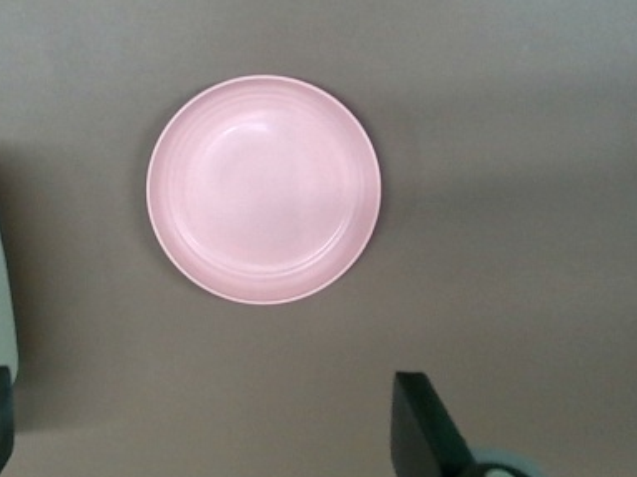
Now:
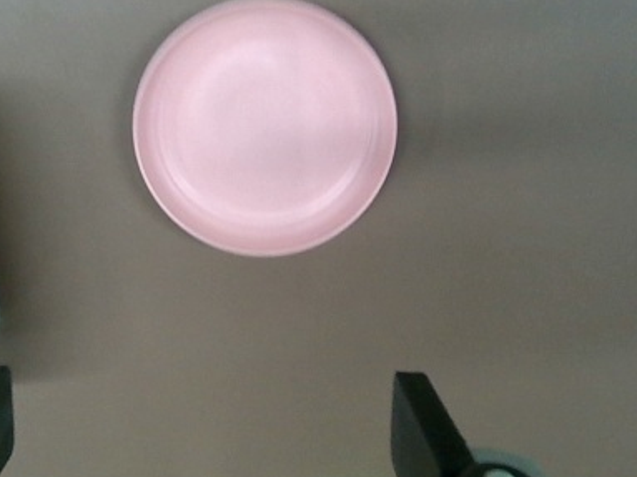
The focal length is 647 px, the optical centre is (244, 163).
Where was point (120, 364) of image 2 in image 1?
[129, 412]
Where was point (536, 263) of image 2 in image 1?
[515, 314]
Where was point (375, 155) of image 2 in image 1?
[362, 212]
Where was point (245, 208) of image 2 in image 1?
[246, 262]
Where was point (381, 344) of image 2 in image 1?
[374, 393]
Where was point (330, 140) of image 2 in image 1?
[321, 199]
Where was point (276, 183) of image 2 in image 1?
[274, 239]
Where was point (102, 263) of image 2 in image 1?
[115, 313]
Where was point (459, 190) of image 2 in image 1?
[440, 245]
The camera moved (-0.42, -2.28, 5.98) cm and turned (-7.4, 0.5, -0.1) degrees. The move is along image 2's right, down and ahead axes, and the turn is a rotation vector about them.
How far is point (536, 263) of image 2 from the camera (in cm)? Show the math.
Match in image 1: (515, 314)
Lens distortion: small
Without the rotation = (515, 314) rotated by (7.4, -0.5, 0.1) degrees = (503, 228)
Disparity in y = 228 - 263 = -35 px
Pixels from centre = 228 - 163 = 65 px
Depth = (focal length * move down - pixels from centre * move ahead) / disparity = (647 * (-2.28) - 65 * 5.98) / (-35) = (-1475.16 - 388.7) / (-35) = -1863.86 / (-35) = 53.3 cm
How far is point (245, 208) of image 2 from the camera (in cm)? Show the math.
Match in image 1: (246, 262)
Lens distortion: small
Without the rotation = (246, 262) rotated by (7.4, -0.5, 0.1) degrees = (240, 178)
Disparity in y = 178 - 208 = -30 px
Pixels from centre = 178 - 163 = 15 px
Depth = (focal length * move down - pixels from centre * move ahead) / disparity = (647 * (-2.28) - 15 * 5.98) / (-30) = (-1475.16 - 89.7) / (-30) = -1564.86 / (-30) = 52.2 cm
